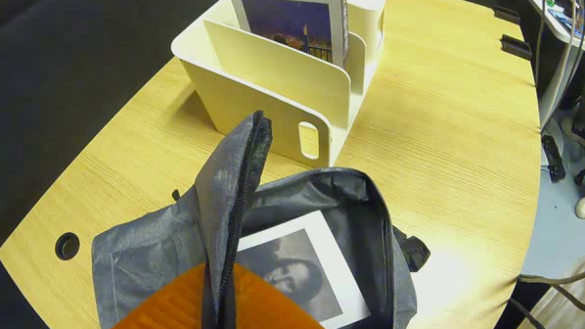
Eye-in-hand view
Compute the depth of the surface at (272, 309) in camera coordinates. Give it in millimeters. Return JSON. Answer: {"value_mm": 104}
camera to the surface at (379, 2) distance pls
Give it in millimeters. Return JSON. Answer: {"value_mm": 480}
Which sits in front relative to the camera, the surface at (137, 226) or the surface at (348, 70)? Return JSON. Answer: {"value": "surface at (137, 226)"}
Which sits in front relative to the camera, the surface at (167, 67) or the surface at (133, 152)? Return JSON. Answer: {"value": "surface at (133, 152)"}
